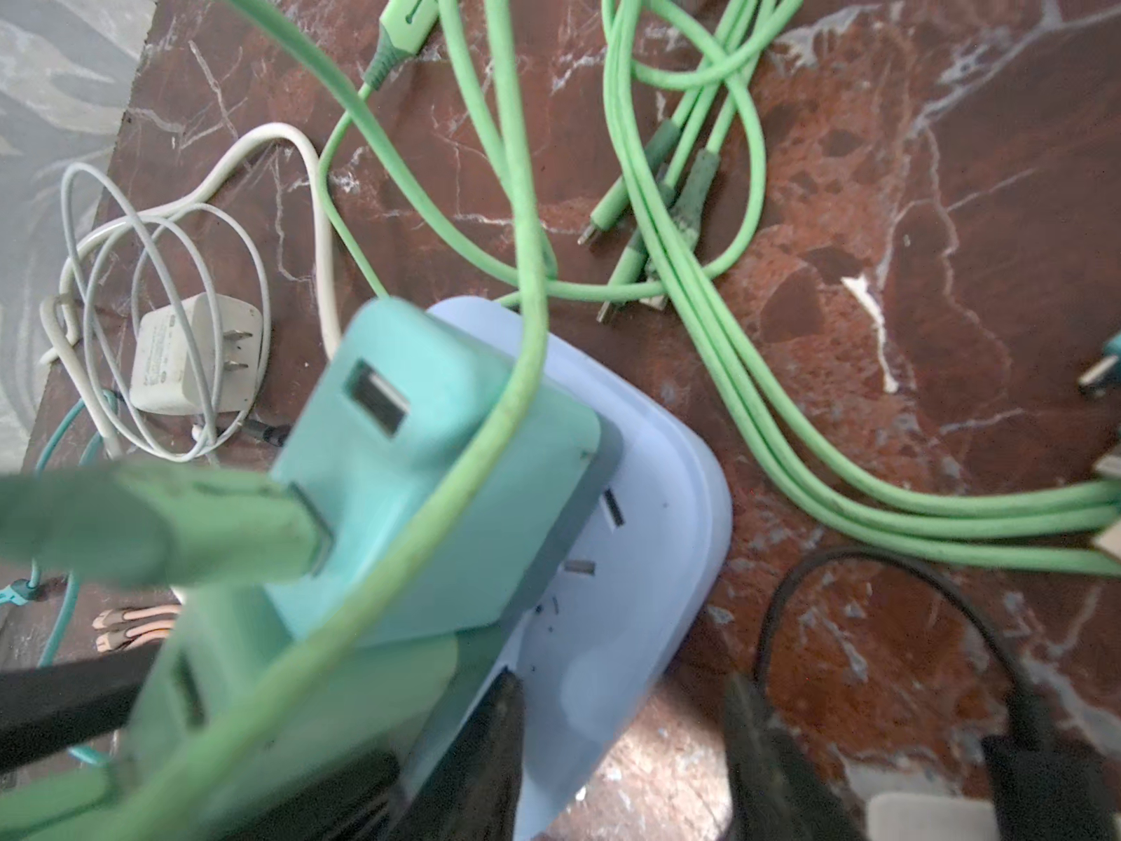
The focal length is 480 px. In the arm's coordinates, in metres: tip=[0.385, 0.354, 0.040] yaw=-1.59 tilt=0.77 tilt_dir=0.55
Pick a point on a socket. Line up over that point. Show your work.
Socket: at (619, 582)
Where the gripper would land: (612, 694)
Error right in the image ≈ 0.004 m
Error up in the image ≈ 0.021 m
Image right, in the arm's axes = (cos(yaw), sin(yaw)) = (cos(-1.59), sin(-1.59)) = (-0.019, -1.000)
Image up, in the arm's axes = (-sin(yaw), cos(yaw)) = (1.000, -0.019)
Move = error right × image right + error up × image up = 0.004 × (-0.019, -1.000) + 0.021 × (1.000, -0.019) = (0.021, -0.004) m
Target = tip + move = (0.385, 0.354) + (0.021, -0.004) = (0.406, 0.350) m
Length of the move = √(0.021² + (-0.004)²) = 0.021 m
Lined up to begin with (within 0.02 m)? 0.021 ≥ 0.02, so no
